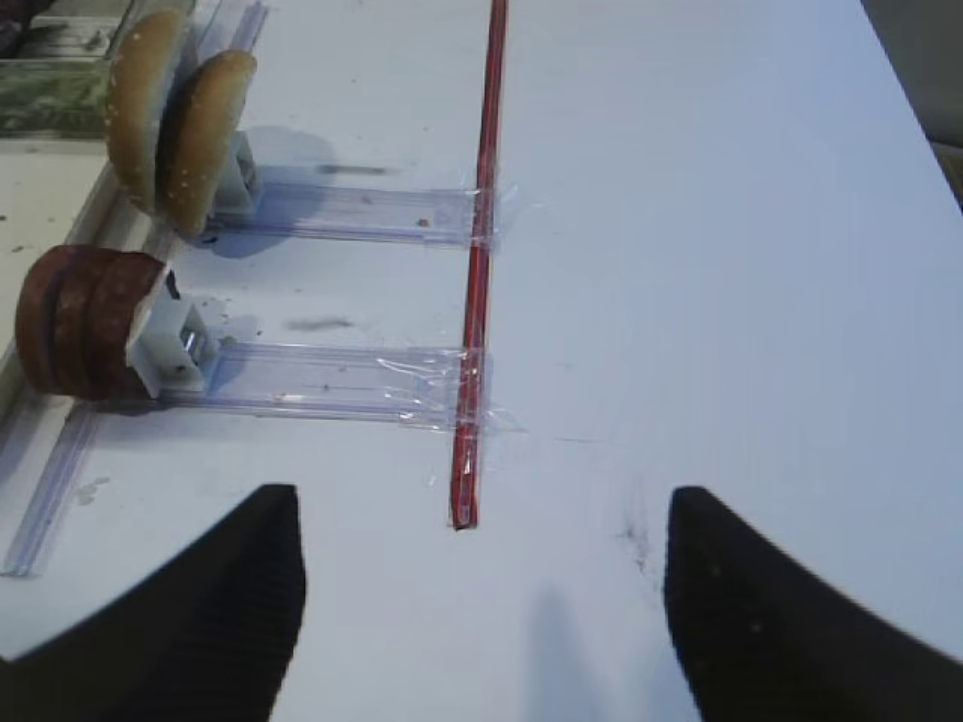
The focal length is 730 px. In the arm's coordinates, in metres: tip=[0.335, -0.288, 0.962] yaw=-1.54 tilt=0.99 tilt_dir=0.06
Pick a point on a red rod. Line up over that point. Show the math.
Red rod: at (482, 256)
Where the gripper would land: (502, 712)
Offset right in the image ≈ -0.007 m
Offset up in the image ≈ 0.215 m
Image right, in the arm's axes = (cos(yaw), sin(yaw)) = (cos(-1.54), sin(-1.54)) = (0.031, -1.000)
Image up, in the arm's axes = (-sin(yaw), cos(yaw)) = (1.000, 0.031)
Move = offset right × image right + offset up × image up = -0.007 × (0.031, -1.000) + 0.215 × (1.000, 0.031) = (0.215, 0.014) m
Target = tip + move = (0.335, -0.288) + (0.215, 0.014) = (0.550, -0.274) m
Distance to move = √(0.215² + 0.014²) = 0.215 m
Lined up to begin with (within 0.02 m)? 0.215 ≥ 0.02, so no
